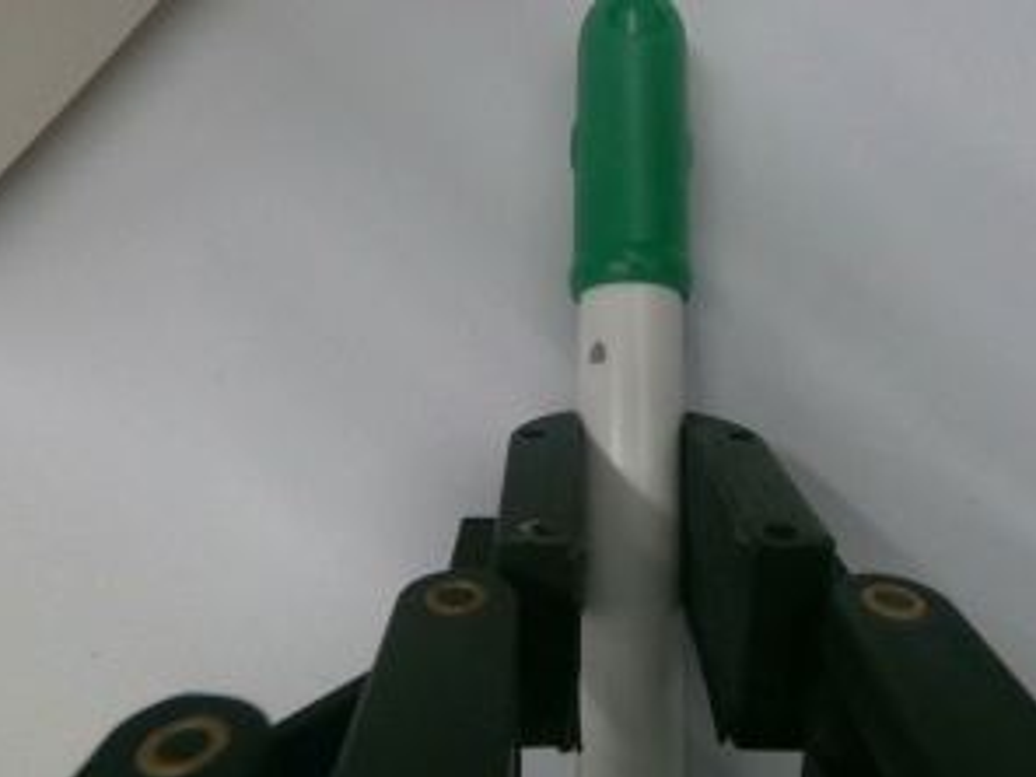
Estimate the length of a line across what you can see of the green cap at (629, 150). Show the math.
True span ≈ 1.4 cm
Edges: (572, 150), (687, 150)
Apparent span = 687 − 572 = 115 px
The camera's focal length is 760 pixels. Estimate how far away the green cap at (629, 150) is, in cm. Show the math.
Depth = focal length × true span ÷ apparent span = 760 × 1.4 ÷ 115 = 9.3 cm
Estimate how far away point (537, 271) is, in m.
0.118
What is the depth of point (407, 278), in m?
0.119
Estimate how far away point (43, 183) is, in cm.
12.4
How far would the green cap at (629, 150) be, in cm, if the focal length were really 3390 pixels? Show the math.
Depth = focal length × true span ÷ apparent span = 3390 × 1.4 ÷ 115 = 41.3 cm
